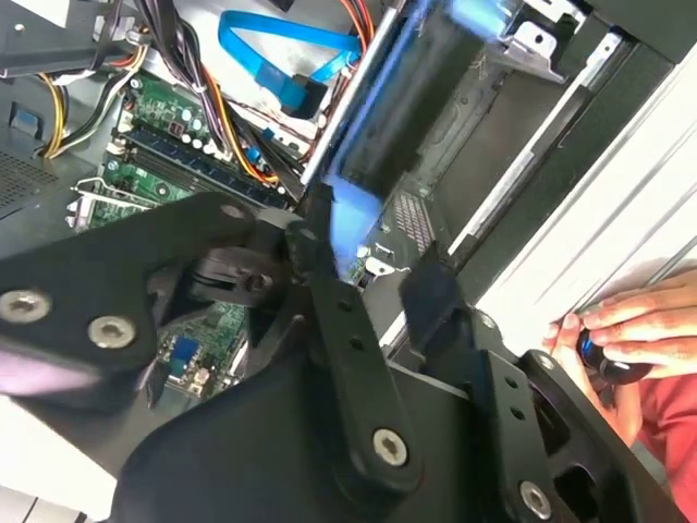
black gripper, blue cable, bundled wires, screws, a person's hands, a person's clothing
[request] Estimate how far from the lens the point at pixel column 408, row 98 is.
[reply] approx. 187 mm
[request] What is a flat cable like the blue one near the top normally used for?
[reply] It is normally used to carry data between parts inside a computer.
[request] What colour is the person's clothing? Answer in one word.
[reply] Red
[request] Which object, the spot at column 58, row 56 or the spot at column 535, row 251, has more distance to the camera?
[reply] the spot at column 535, row 251
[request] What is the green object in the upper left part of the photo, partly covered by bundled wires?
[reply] It is a computer circuit board.
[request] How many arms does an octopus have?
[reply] An octopus has eight arms.
